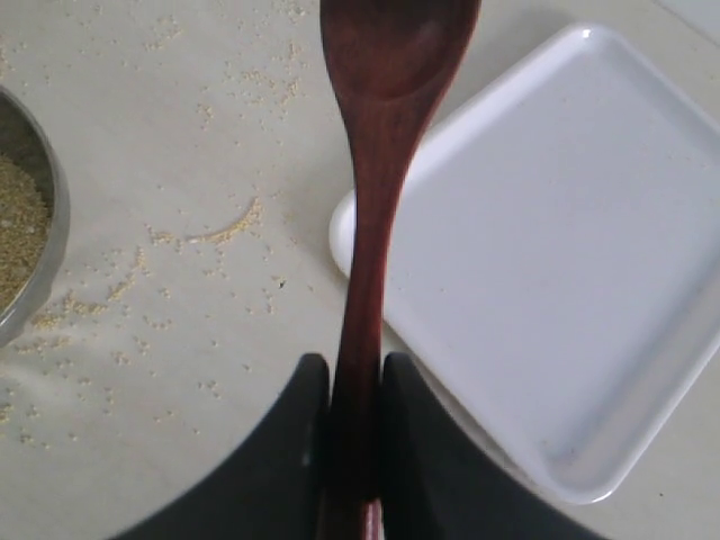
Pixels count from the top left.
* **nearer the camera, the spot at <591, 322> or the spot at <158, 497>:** The spot at <158, 497>
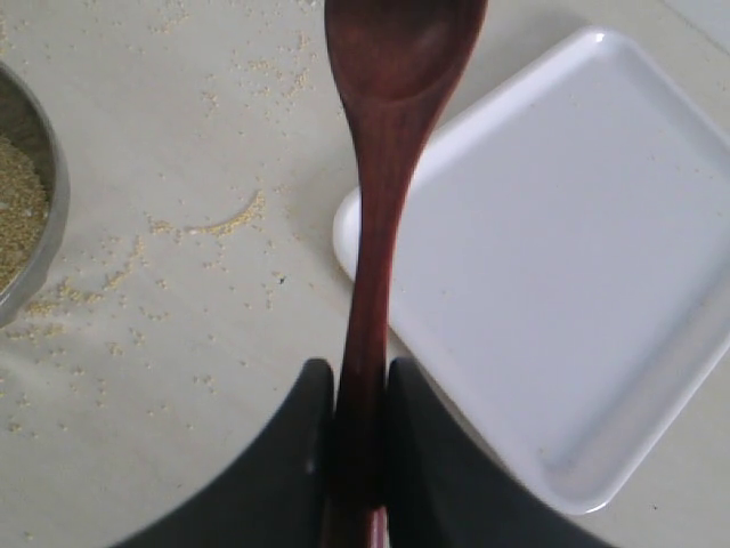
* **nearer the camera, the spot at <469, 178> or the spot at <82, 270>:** The spot at <82, 270>
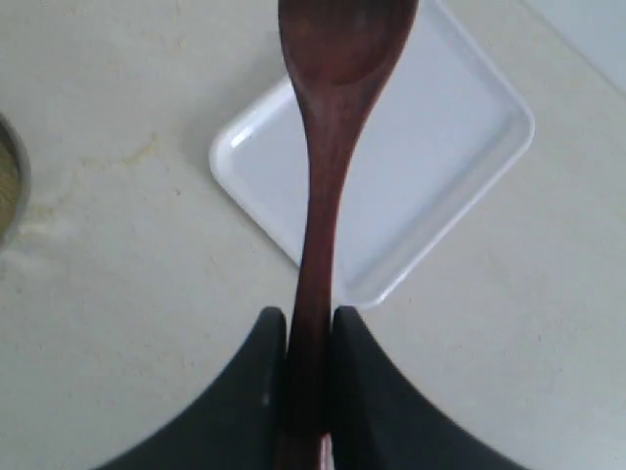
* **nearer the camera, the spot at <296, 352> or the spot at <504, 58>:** The spot at <296, 352>
